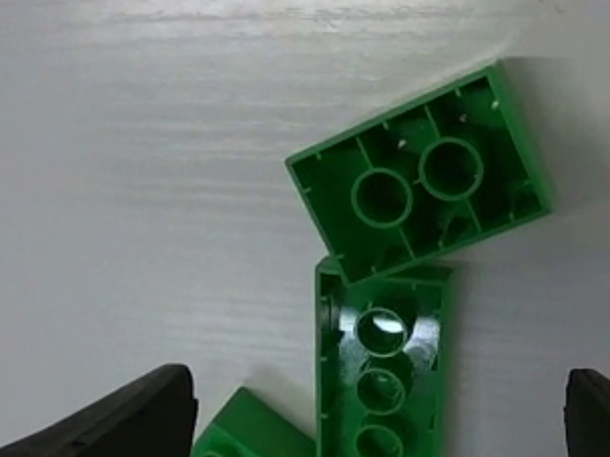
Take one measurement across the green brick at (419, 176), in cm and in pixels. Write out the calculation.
True size: about 3.2 cm
Endpoints: (391, 110), (452, 252)
Size in pixels = sqrt((452 - 391)^2 + (252 - 110)^2) = 155 px
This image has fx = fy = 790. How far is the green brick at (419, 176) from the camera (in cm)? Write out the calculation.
Distance from the camera = focal length * true size / size in pixels = 790 * 3.2 / 155 = 16.3 cm
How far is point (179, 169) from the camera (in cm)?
19.5
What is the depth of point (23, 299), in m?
0.22
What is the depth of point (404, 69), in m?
0.17
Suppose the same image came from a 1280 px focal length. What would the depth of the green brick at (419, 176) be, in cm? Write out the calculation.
Distance from the camera = focal length * true size / size in pixels = 1280 * 3.2 / 155 = 26.4 cm
